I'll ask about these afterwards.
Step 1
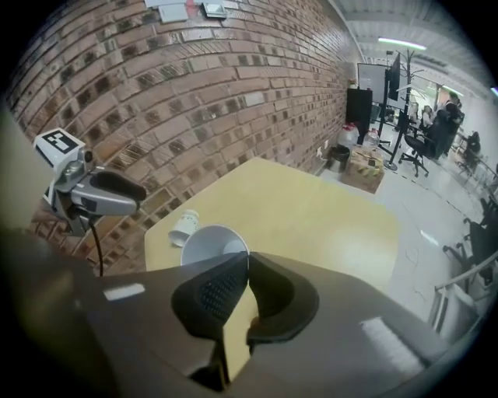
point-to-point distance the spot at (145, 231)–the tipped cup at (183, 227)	284 mm
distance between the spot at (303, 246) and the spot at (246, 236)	131 mm
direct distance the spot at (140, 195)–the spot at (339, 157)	1773 mm
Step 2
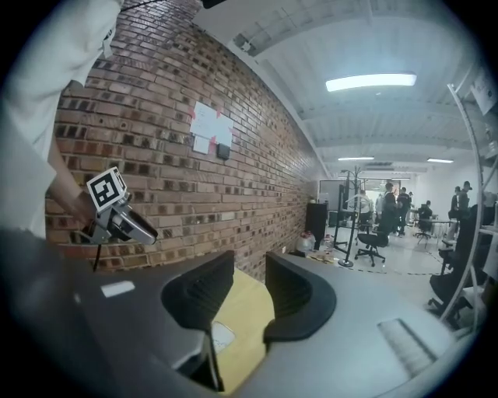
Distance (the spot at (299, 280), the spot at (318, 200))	3343 mm
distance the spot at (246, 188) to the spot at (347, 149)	3914 mm
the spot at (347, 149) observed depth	2905 mm
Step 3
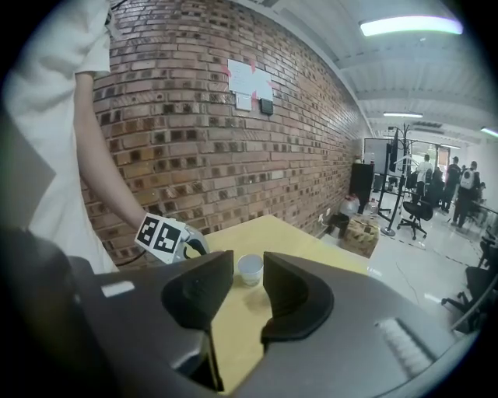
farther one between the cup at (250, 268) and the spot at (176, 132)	the spot at (176, 132)
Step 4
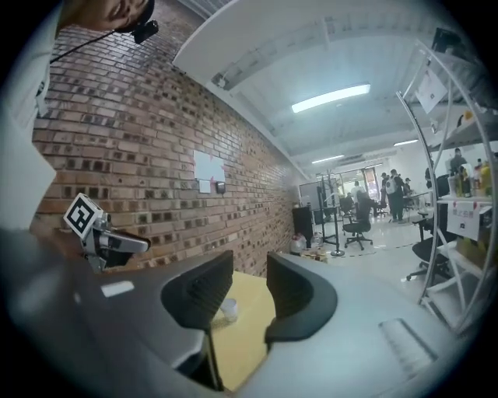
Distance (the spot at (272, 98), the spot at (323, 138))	2237 mm
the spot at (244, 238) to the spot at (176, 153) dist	906 mm
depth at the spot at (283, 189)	2360 mm
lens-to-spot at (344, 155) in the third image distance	1451 mm
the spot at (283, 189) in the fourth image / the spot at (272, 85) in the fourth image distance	1845 mm
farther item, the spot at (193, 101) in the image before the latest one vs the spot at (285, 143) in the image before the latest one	the spot at (285, 143) in the image before the latest one
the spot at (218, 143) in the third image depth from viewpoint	525 mm
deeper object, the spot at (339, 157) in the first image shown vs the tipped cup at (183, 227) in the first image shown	the spot at (339, 157) in the first image shown
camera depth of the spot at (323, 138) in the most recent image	2931 mm
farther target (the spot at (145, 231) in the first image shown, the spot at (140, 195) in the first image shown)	the spot at (145, 231) in the first image shown
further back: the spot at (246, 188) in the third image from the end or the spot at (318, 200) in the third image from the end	the spot at (318, 200) in the third image from the end
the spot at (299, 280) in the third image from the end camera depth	62 mm
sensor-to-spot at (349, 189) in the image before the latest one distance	1841 mm
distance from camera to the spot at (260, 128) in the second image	1022 mm
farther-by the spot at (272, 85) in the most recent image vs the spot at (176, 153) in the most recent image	696 mm
